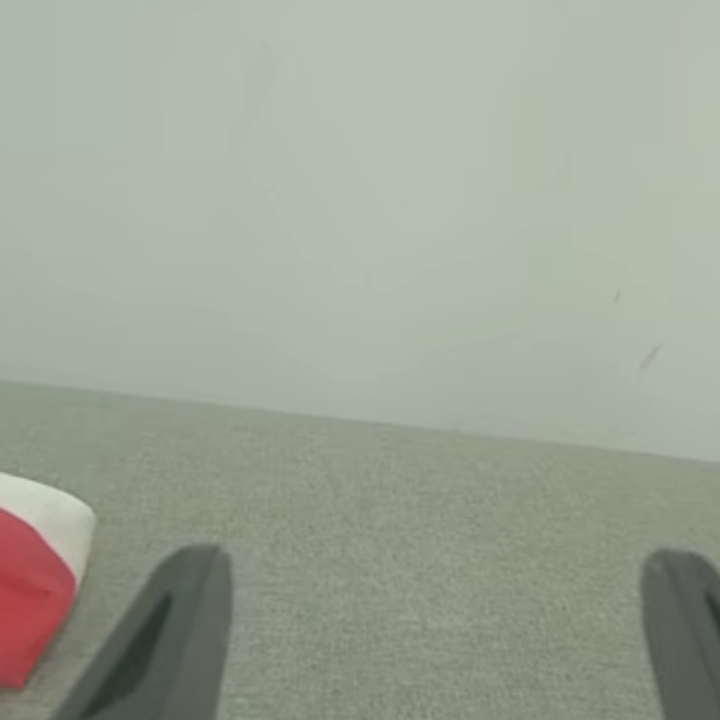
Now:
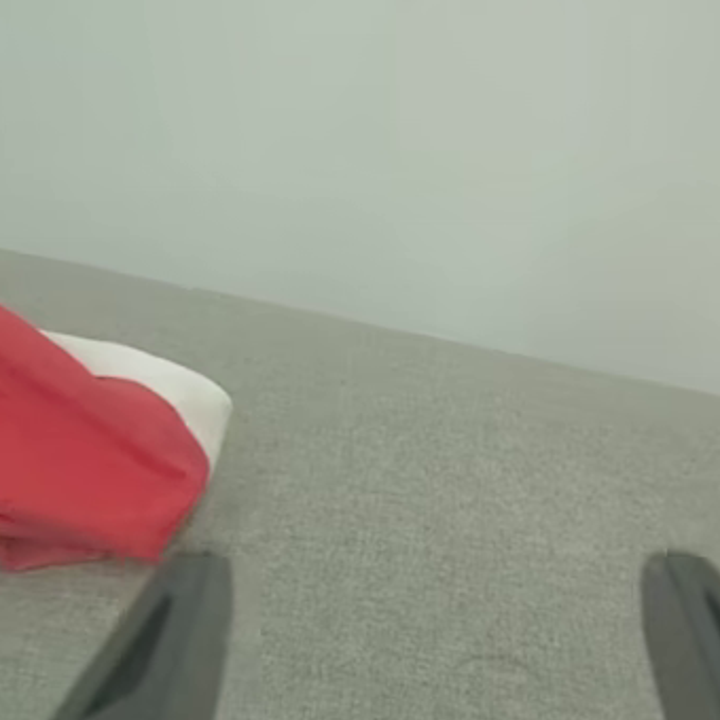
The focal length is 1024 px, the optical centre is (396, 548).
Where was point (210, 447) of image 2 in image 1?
[74, 562]
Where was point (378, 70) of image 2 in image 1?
[237, 162]
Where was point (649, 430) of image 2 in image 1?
[518, 494]
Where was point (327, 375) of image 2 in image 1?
[200, 469]
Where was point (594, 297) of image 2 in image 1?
[470, 360]
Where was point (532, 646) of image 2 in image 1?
out of view
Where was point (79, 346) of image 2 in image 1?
out of view
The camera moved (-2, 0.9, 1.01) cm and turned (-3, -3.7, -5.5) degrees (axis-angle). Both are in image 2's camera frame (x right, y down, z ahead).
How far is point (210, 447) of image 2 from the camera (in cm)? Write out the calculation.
Match in image 1: (74, 562)
Lens distortion: small
Without the rotation = (74, 562) rotated by (3, 3.7, 5.5) degrees = (148, 481)
Shift in x = 148 - 210 = -62 px
Pixels from centre = 148 - 396 = -248 px
Depth = (focal length * move right - pixels from centre * move ahead) / shift = (1024 * (-2) - (-248) * 1.01) / (-62) = (-2048 - (-250.48)) / (-62) = -1797.52 / (-62) = 29.0 cm
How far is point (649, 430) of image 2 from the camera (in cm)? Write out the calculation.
Match in image 1: (518, 494)
Lens distortion: small
Without the rotation = (518, 494) rotated by (3, 3.7, 5.5) degrees = (593, 455)
Shift in x = 593 - 649 = -56 px
Pixels from centre = 593 - 396 = 197 px
Depth = (focal length * move right - pixels from centre * move ahead) / shift = (1024 * (-2) - 197 * 1.01) / (-56) = (-2048 - 198.97) / (-56) = -2246.97 / (-56) = 40.1 cm
